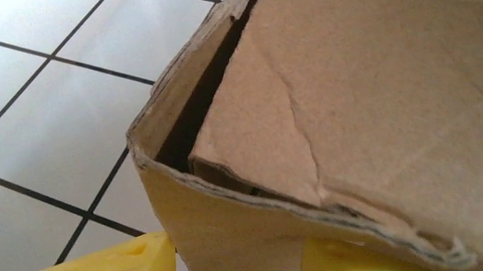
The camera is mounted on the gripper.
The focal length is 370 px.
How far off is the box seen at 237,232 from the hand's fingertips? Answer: It measures 1.5 centimeters.
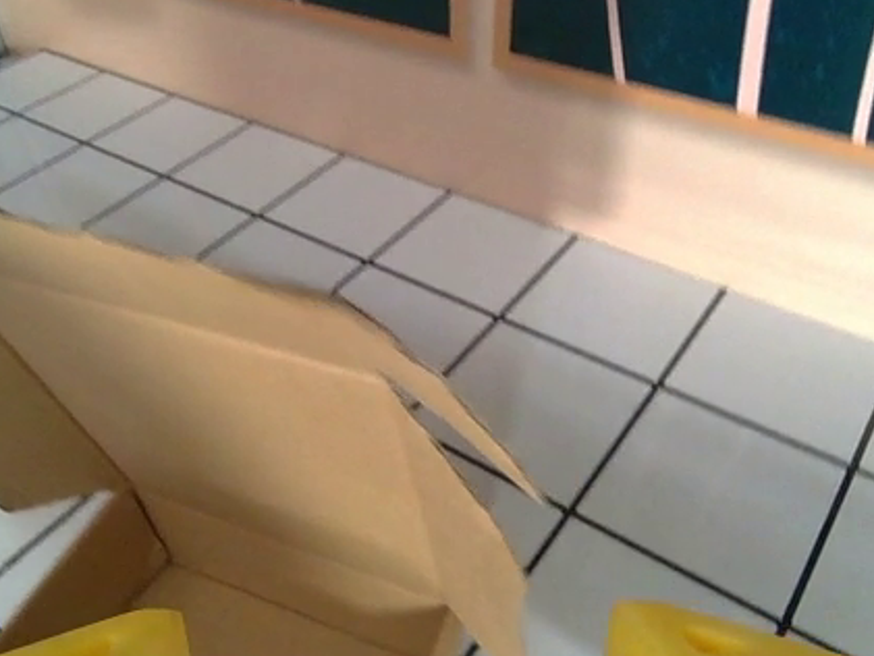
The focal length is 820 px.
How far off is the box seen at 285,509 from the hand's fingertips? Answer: It measures 19.9 centimeters.
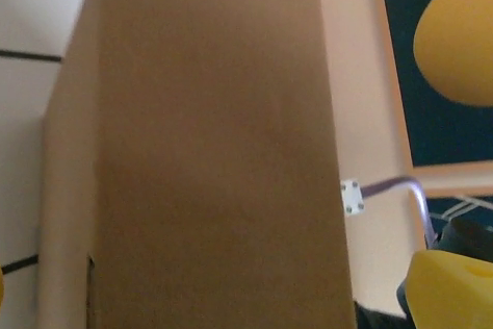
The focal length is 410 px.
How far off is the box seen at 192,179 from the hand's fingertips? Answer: It measures 2.7 centimeters.
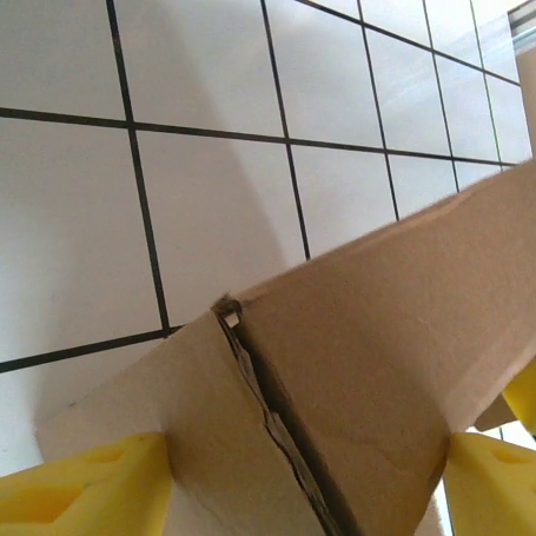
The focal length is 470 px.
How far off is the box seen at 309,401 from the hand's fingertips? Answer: It measures 2.6 centimeters.
